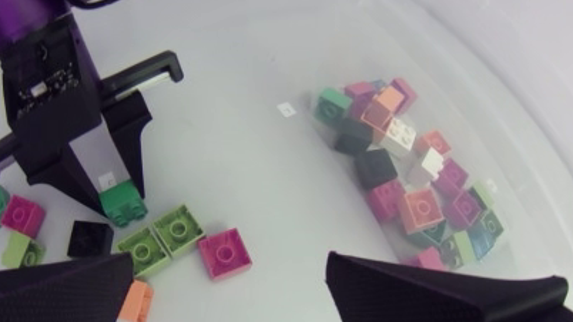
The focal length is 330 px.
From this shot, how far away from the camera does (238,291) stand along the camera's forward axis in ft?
0.780

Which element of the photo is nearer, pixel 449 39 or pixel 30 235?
pixel 30 235

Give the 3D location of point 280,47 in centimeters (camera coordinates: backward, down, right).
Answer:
(-41.1, -15.0, -0.5)

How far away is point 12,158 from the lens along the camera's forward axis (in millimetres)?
161

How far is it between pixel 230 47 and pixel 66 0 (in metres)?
0.268

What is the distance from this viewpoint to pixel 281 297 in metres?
0.242

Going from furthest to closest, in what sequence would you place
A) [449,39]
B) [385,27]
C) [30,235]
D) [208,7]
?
[208,7], [449,39], [30,235], [385,27]

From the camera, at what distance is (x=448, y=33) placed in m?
0.305

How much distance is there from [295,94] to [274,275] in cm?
20.5

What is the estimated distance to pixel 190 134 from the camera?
12.17 inches

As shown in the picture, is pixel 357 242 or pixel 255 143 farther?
pixel 255 143

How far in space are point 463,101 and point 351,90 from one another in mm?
121

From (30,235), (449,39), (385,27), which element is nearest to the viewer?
(385,27)

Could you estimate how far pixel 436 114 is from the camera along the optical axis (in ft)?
0.596

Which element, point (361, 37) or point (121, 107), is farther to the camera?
point (361, 37)

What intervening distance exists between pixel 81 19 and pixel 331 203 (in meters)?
0.445

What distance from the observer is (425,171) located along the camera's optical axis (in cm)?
21.3

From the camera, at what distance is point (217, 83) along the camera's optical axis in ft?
1.163

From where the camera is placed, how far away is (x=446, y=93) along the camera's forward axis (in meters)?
0.158

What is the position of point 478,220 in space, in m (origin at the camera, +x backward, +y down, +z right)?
(-0.176, 0.035, 0.122)

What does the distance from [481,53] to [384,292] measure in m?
0.311

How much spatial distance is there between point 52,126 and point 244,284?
182mm

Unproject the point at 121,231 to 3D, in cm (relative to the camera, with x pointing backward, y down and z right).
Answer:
(-24.2, 5.9, -13.7)
